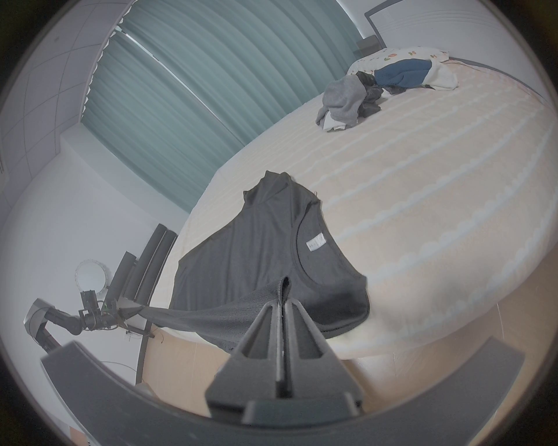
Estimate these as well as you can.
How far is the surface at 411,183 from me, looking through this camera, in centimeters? In this image, the depth of the surface at 411,183 is roughly 18.5 centimeters.
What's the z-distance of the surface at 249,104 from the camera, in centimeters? Looking through the camera, the surface at 249,104 is about 127.0 centimeters away.
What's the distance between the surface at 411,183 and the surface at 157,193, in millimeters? Taking depth into account, the surface at 411,183 and the surface at 157,193 are 3032 millimeters apart.
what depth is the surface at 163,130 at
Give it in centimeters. In this image, the depth of the surface at 163,130 is roughly 141.9 centimeters.
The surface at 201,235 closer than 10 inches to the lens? no
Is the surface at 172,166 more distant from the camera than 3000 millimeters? no
